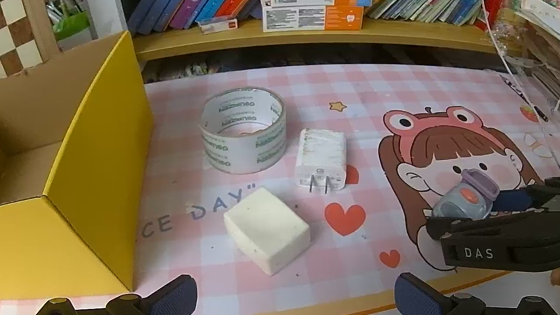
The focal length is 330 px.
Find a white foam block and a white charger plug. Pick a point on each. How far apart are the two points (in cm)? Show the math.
White foam block: at (268, 229), depth ≈ 22.3 cm
White charger plug: at (322, 159), depth ≈ 27.1 cm
Offset across the image ≈ 6.7 cm
Depth offset = 27.1 - 22.3 = 4.8 cm
Distance = √(offset across the image² + depth offset²) = √(6.7² + 4.8²) = 8.2 cm
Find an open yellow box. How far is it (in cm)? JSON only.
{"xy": [96, 168], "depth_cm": 18.6}
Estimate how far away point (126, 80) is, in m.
0.252
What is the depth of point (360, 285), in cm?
22.7
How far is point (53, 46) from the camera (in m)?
0.267
